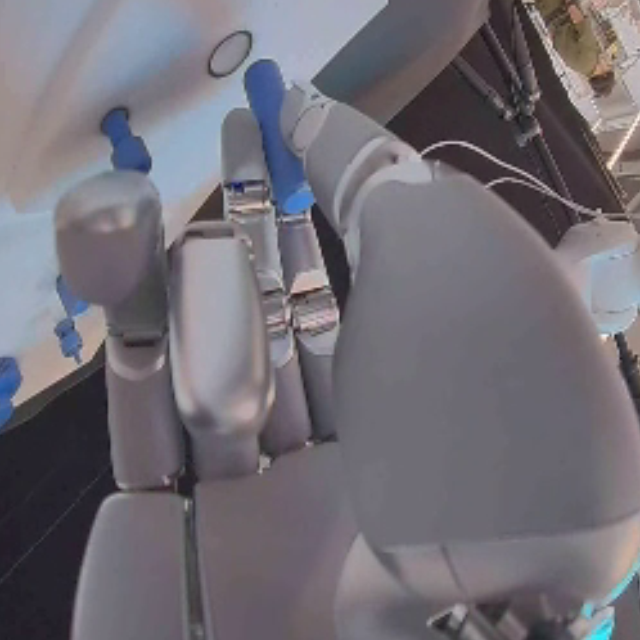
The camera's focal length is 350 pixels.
From where the camera stands, is the surface at [214, 134] or the surface at [379, 60] closer?
(A) the surface at [379, 60]
(B) the surface at [214, 134]
(B)
is the camera less than 0.36 m away from the surface at [466, 80]
(A) Yes
(B) No
(B)
Which is the closer of the two, the surface at [307, 34] or the surface at [86, 24]?
(A) the surface at [307, 34]
(B) the surface at [86, 24]
(B)
From this vantage point, how far off is the surface at [199, 32]?
(A) 0.275 m
(B) 0.102 m
(C) 0.167 m
(B)
how far apart the surface at [466, 80] and the surface at [86, 24]
(A) 1.318 m
(B) 0.665 m
(B)
